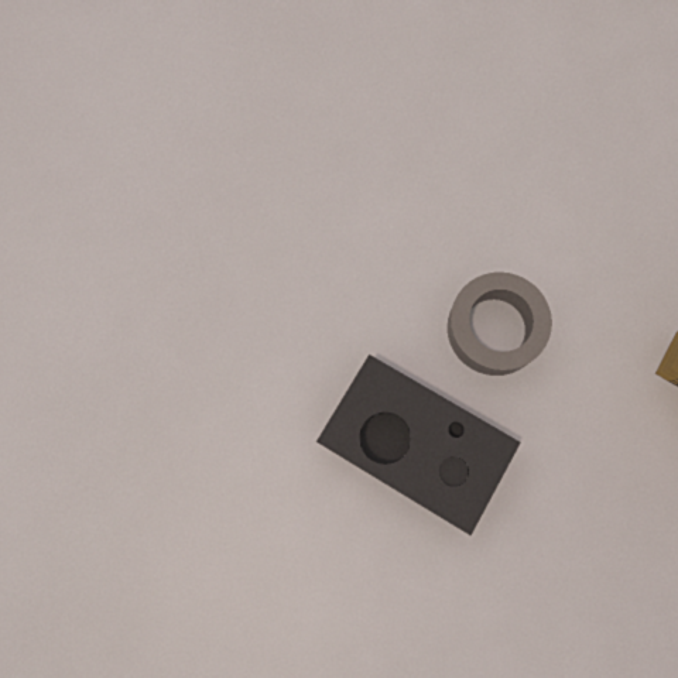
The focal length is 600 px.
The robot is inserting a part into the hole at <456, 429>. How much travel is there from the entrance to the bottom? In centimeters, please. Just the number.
1.1

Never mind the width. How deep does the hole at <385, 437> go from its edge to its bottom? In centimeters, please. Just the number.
1.3

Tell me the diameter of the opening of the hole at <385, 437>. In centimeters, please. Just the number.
2.5

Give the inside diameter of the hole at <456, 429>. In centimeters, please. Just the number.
0.8

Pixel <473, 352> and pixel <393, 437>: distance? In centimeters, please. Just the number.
5.8

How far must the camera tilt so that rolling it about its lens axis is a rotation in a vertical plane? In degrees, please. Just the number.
77

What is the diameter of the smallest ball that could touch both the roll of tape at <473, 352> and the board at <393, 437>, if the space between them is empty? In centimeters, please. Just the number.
2.3

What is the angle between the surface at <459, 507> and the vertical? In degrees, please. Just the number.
90

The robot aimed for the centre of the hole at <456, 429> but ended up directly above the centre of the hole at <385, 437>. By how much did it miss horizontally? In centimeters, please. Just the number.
3.4

